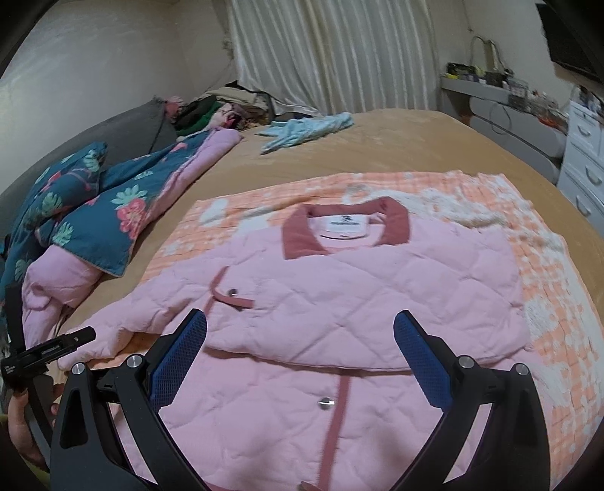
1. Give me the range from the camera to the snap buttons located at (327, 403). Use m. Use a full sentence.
The distance between the lens and the snap buttons located at (327, 403) is 0.199 m.
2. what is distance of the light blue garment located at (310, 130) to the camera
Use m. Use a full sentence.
The photo places the light blue garment located at (310, 130) at a depth of 0.977 m.
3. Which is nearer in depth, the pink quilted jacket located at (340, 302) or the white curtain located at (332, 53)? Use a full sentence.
Between the pink quilted jacket located at (340, 302) and the white curtain located at (332, 53), the one more in the foreground is the pink quilted jacket.
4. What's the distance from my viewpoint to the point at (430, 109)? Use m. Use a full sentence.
The distance from the camera to the point at (430, 109) is 2.009 m.
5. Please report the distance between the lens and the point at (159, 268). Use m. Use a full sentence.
The range from the camera to the point at (159, 268) is 0.510 m.
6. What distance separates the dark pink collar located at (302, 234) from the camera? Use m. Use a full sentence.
In camera coordinates, the dark pink collar located at (302, 234) has a depth of 0.406 m.
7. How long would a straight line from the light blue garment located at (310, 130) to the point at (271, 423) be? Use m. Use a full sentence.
distance from the light blue garment located at (310, 130) to the point at (271, 423) is roughly 1.074 m
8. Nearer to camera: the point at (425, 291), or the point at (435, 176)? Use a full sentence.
Between the point at (425, 291) and the point at (435, 176), the lens is nearest to the point at (425, 291).
